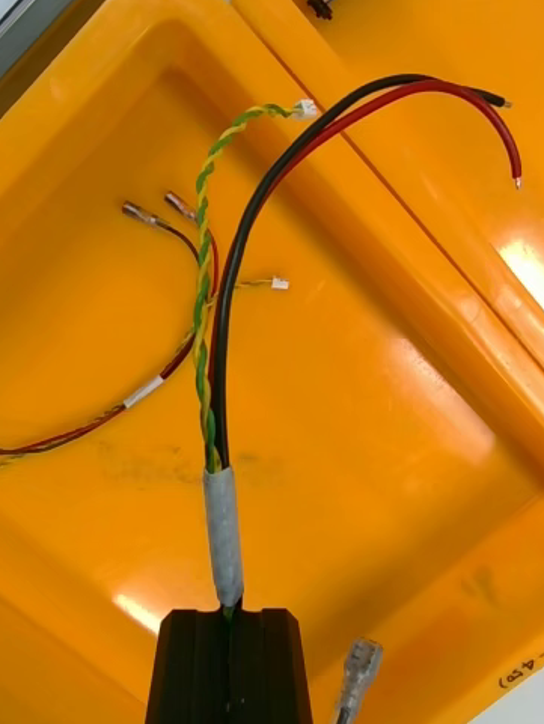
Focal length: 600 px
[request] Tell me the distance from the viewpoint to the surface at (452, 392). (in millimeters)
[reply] 322 mm
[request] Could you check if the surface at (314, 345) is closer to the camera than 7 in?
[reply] no
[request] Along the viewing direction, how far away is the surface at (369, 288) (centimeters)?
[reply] 29.8 cm
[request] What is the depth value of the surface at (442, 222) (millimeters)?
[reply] 228 mm
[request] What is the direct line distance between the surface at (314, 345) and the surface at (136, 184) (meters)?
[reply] 0.117 m
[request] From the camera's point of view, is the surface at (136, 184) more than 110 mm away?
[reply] yes
